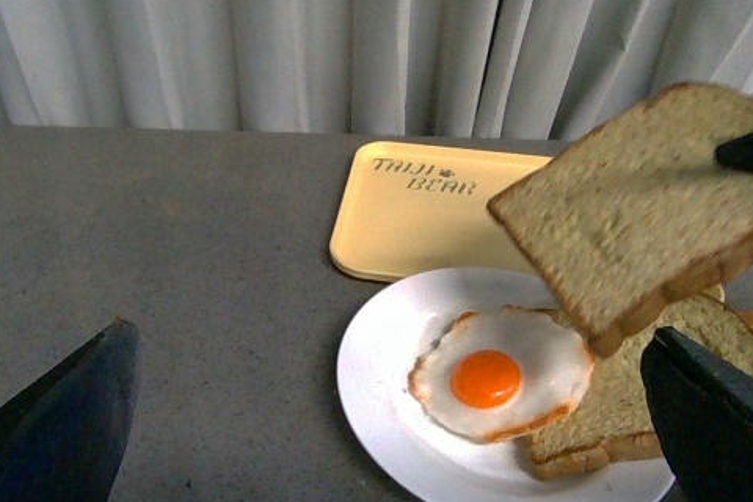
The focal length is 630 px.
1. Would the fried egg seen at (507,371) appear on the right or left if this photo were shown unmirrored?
right
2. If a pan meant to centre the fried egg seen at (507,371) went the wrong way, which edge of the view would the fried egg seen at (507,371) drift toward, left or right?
right
